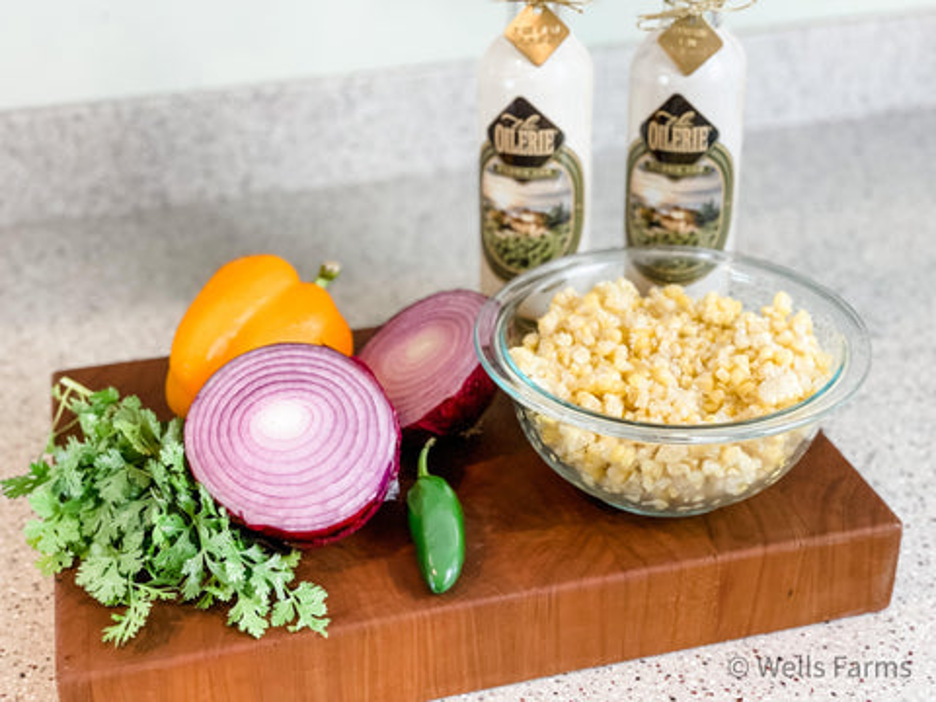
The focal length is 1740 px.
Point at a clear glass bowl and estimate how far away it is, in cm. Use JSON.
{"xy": [654, 445], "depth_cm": 77.1}
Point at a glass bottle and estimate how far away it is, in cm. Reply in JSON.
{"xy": [685, 139], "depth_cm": 90.1}
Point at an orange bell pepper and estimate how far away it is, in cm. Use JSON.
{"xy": [250, 320], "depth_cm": 87.3}
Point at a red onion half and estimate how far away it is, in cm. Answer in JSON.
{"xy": [295, 441], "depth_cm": 78.0}
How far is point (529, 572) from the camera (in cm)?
77.7
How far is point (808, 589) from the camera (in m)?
0.796
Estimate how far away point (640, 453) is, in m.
0.772
